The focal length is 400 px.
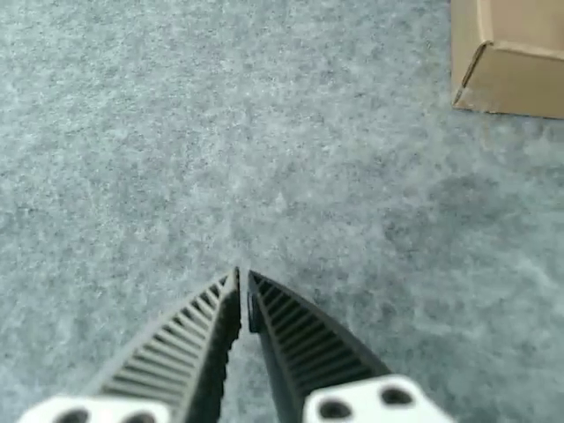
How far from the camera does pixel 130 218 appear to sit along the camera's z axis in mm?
182

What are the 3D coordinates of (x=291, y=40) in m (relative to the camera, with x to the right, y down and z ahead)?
(0.005, -0.094, 0.218)

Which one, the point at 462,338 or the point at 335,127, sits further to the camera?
the point at 335,127

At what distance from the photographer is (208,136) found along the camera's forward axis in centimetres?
19.7

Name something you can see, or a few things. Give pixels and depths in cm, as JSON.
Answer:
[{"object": "box", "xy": [511, 52], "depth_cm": 15.8}]

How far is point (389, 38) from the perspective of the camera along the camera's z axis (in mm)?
213

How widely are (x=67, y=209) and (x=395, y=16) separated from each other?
197mm

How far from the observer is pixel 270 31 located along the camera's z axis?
0.222 metres

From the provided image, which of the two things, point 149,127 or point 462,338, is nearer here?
point 462,338

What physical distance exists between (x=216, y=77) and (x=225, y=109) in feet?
0.072

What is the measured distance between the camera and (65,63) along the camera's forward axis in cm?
22.5

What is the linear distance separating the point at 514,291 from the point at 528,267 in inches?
0.47

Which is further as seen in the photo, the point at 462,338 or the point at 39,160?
the point at 39,160

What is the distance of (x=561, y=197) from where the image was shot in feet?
0.553

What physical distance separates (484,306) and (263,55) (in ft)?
0.530

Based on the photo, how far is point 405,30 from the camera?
0.214 m

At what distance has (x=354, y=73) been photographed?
0.205 metres

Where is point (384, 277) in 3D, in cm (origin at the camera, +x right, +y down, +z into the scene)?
(4.2, 2.6, 16.1)
